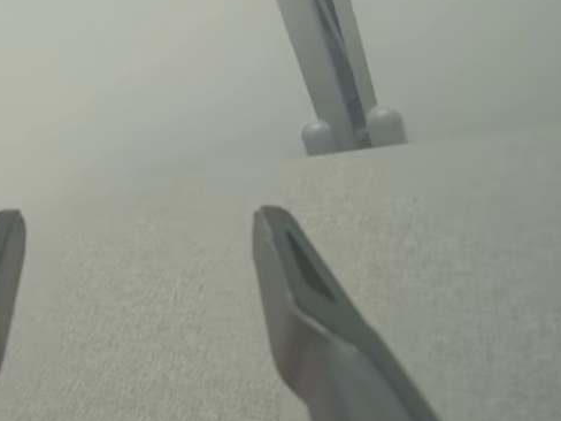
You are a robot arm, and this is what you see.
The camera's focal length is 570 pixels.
Need the closer of the point at (139, 59) and the point at (168, 232) to the camera.
Answer: It's the point at (168, 232).
Need the closer of the point at (535, 314) and the point at (125, 205) to the camera.
Answer: It's the point at (535, 314).
Need the closer of the point at (35, 54) and the point at (59, 418) to the camera.
Answer: It's the point at (59, 418).
